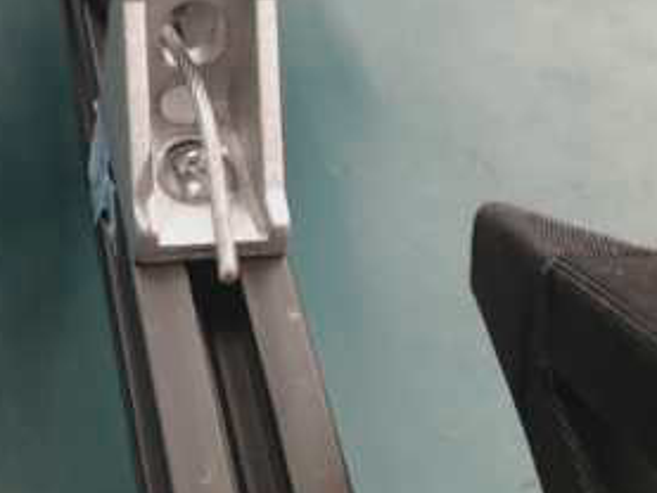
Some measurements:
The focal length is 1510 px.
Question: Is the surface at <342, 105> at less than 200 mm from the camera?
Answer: no

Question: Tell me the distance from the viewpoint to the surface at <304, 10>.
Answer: 10.8 in

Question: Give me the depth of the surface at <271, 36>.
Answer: 7.1 in

